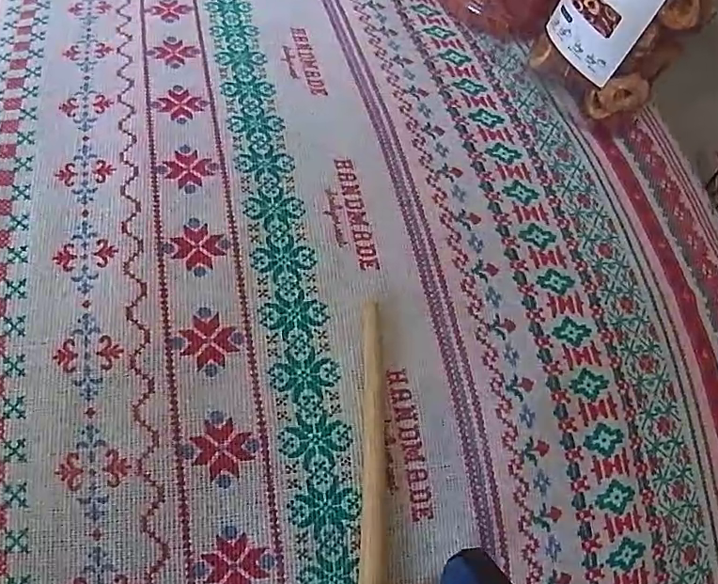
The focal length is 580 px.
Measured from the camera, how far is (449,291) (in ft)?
0.574

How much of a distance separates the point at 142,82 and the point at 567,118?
0.592ft

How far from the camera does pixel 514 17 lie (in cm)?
24.5

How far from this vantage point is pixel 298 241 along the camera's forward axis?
0.550ft

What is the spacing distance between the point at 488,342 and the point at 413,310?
0.98 inches

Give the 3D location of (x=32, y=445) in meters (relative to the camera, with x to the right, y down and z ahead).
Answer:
(-0.077, 0.036, 0.118)

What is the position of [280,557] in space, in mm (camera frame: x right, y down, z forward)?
(-16, 61, 124)

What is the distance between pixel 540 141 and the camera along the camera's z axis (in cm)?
22.7

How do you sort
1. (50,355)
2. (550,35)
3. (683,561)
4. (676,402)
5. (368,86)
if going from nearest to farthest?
(50,355)
(683,561)
(676,402)
(368,86)
(550,35)

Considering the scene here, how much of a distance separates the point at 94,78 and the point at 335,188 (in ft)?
0.305

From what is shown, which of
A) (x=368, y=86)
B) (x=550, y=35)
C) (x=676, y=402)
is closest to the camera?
(x=676, y=402)

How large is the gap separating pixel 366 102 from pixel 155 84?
0.075 meters

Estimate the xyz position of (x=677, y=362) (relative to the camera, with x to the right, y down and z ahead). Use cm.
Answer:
(12.2, 2.0, 19.4)

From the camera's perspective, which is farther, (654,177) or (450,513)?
(654,177)

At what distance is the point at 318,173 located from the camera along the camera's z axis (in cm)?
18.2

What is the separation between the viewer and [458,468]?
0.486ft

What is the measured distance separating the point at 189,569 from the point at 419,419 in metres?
0.071

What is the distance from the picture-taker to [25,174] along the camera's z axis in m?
0.153

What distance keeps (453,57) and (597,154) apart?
7.4 centimetres

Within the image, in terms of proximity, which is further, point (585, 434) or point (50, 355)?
point (585, 434)

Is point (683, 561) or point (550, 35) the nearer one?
point (683, 561)

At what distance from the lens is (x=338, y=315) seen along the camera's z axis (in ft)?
0.524

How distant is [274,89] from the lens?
0.196 meters
